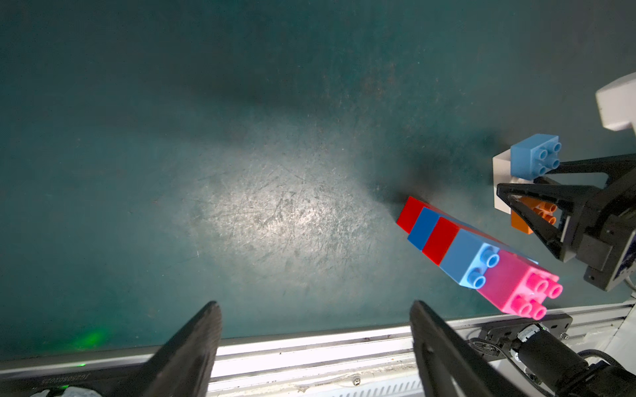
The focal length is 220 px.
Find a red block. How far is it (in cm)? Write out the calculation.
Location: (407, 219)
Edges: (402, 228), (417, 200)
Size in the image = sqrt((417 - 402)**2 + (228 - 200)**2) = 32 px
Physical size ~ 3.0 cm
Depth = focal length * physical size / size in the image = 220 * 3.0 / 32 = 20.6 cm
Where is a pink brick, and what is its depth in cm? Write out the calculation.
Location: (520, 284)
Edges: (507, 313), (534, 263)
Size in the image = sqrt((534 - 507)**2 + (313 - 263)**2) = 57 px
Physical size ~ 3.3 cm
Depth = focal length * physical size / size in the image = 220 * 3.3 / 57 = 12.7 cm
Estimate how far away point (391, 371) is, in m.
0.307
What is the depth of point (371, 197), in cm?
21.8
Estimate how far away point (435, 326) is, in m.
0.082
